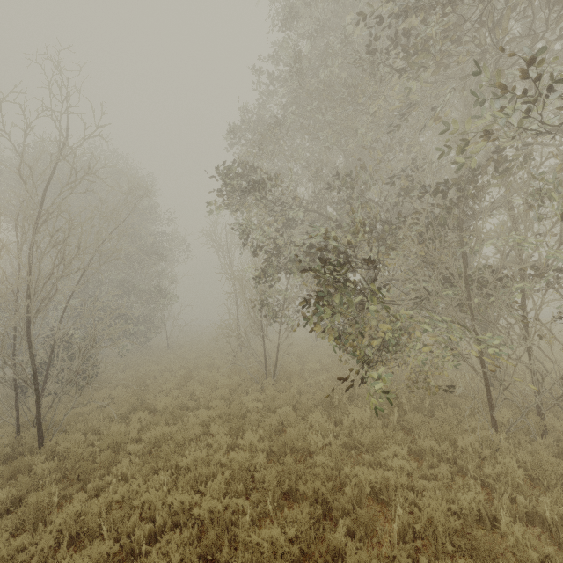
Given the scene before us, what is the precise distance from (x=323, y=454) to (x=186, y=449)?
3411 mm

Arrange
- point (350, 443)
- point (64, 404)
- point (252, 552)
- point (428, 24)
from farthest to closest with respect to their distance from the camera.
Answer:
point (64, 404) > point (350, 443) > point (428, 24) > point (252, 552)

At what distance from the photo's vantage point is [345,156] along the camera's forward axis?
11102mm

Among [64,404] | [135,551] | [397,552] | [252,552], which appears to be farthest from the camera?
[64,404]

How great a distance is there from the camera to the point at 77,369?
8523 millimetres

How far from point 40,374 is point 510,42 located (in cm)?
1839

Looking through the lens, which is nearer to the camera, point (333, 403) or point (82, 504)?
point (82, 504)

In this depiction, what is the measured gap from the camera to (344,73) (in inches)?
360

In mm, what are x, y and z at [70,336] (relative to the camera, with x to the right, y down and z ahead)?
(-10139, 2646, 13547)

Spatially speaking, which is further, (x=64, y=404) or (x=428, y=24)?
(x=64, y=404)

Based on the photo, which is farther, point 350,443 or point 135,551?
point 350,443

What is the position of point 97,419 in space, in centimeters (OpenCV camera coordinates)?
(-636, 475, 972)

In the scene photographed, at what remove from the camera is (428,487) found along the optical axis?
190 inches

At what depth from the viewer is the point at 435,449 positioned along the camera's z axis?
5746 millimetres

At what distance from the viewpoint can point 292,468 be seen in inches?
215

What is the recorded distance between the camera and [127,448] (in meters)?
7.18

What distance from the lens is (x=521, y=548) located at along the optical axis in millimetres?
3492

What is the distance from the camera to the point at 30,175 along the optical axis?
8852 millimetres

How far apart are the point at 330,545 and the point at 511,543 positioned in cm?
224

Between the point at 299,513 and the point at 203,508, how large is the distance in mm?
1592

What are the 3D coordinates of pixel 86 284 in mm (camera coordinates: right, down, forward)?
(-12081, 191, 17453)

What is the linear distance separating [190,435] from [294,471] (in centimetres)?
357

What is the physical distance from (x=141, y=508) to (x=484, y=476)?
6.46 m
